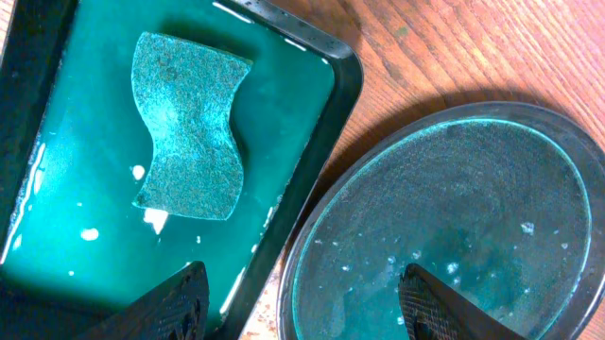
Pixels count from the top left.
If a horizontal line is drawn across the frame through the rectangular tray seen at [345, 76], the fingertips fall below it.
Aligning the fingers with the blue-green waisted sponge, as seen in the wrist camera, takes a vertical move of 1.0 cm up.
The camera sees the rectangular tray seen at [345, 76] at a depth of 21.9 cm.
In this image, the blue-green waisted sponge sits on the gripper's left.
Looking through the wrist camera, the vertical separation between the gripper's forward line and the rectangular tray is 3.6 cm up.
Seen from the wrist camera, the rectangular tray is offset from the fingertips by 3.0 cm right.
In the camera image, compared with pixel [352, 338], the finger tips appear higher.
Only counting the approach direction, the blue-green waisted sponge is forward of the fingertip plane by 11.8 cm.
